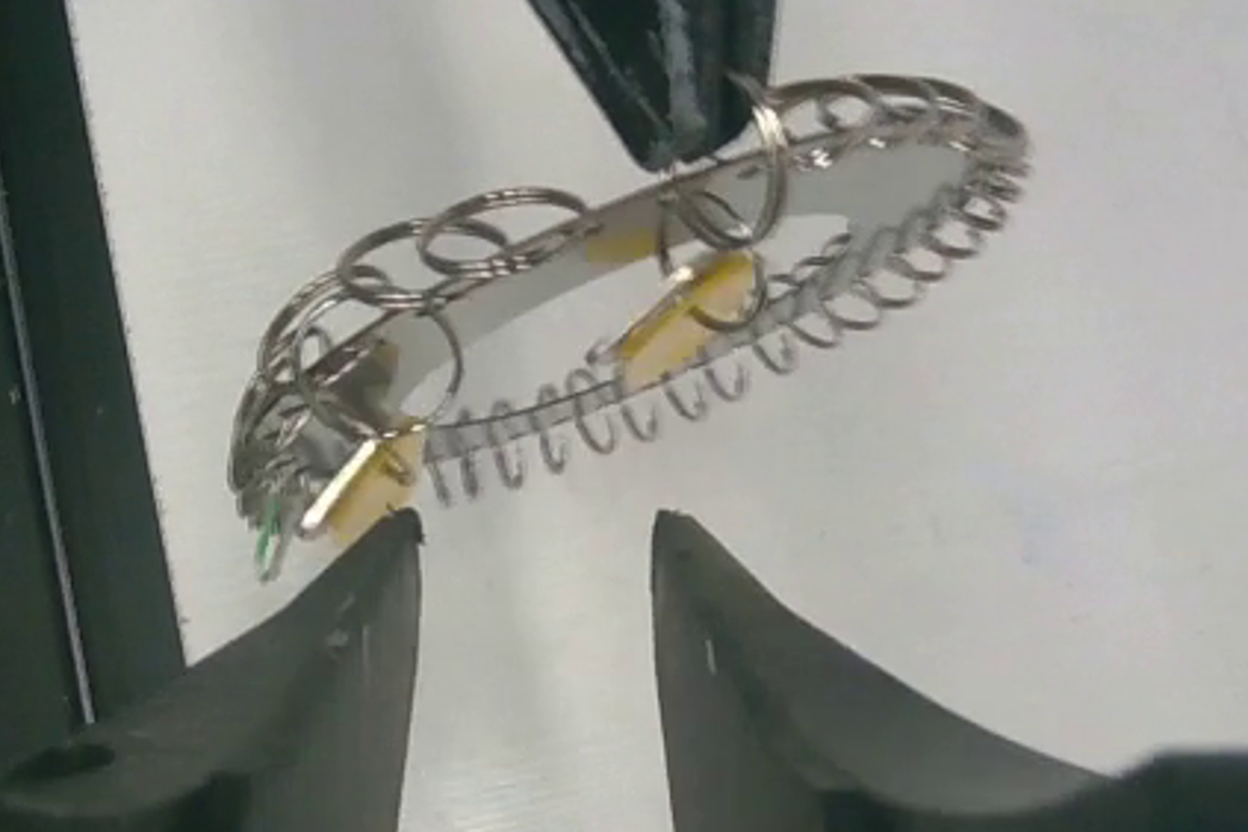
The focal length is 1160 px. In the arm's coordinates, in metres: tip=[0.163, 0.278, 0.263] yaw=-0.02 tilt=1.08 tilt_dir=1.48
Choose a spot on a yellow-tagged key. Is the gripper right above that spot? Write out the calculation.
Yellow-tagged key: pixel (712, 287)
Going straight down, the gripper lands at: (449, 598)
Gap right in the picture ≈ 0.023 m
Gap up in the picture ≈ 0.033 m
Picture right, in the arm's axes = (cos(yaw), sin(yaw)) = (cos(-0.02), sin(-0.02)) = (1.000, -0.020)
Picture up, in the arm's axes = (-sin(yaw), cos(yaw)) = (0.020, 1.000)
Move = gap right * picture right + gap up * picture up = 0.023 * (1.000, -0.020) + 0.033 * (0.020, 1.000) = (0.024, 0.033) m
Target = tip + move = (0.163, 0.278) + (0.024, 0.033) = (0.187, 0.311) m
Distance to move = sqrt(0.024^2 + 0.033^2) = 0.041 m
Lined up (within 0.02 m)? 0.041 >= 0.02, so no
